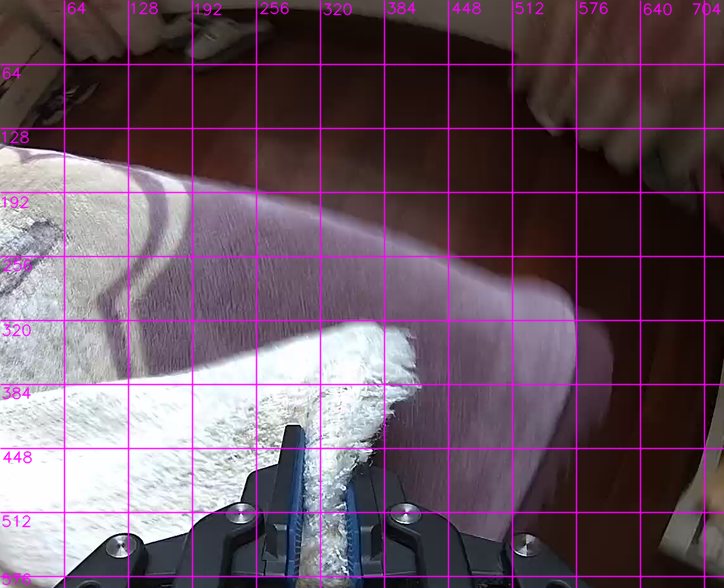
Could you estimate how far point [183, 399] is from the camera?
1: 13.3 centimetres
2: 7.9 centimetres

1

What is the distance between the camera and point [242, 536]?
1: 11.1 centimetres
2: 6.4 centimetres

2

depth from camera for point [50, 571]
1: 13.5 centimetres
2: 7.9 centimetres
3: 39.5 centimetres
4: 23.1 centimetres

2

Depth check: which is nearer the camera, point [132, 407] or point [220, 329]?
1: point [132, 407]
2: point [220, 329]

1

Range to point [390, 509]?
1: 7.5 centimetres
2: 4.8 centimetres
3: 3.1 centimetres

1

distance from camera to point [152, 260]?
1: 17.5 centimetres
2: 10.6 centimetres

1

